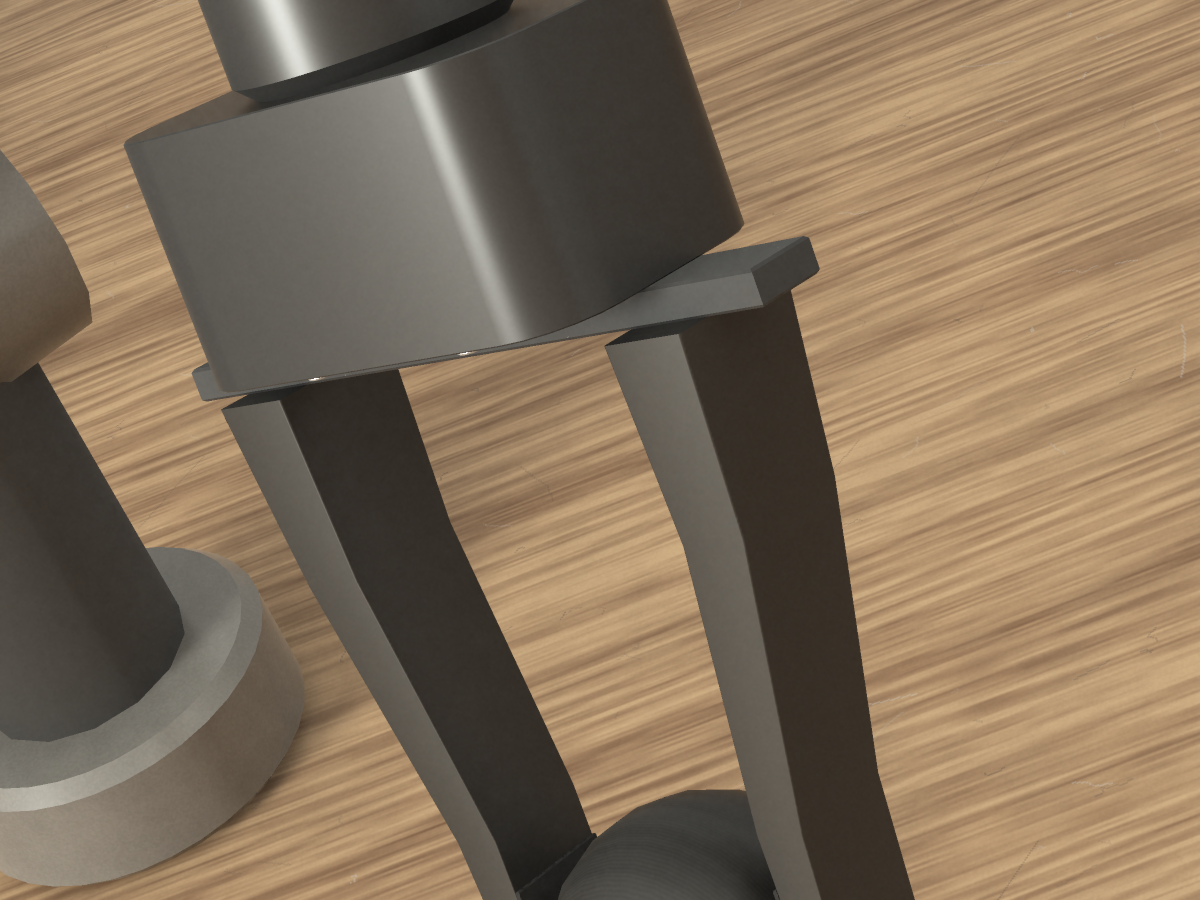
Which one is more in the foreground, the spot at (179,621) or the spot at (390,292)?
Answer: The spot at (390,292)
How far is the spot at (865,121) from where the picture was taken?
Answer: 937 mm
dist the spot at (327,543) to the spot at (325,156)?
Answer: 83 mm
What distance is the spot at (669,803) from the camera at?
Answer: 527 mm
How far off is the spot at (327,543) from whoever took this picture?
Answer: 531 mm
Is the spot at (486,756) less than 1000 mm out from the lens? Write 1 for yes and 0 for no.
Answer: 1
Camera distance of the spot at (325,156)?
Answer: 474 mm
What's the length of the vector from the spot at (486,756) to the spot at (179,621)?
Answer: 270 mm
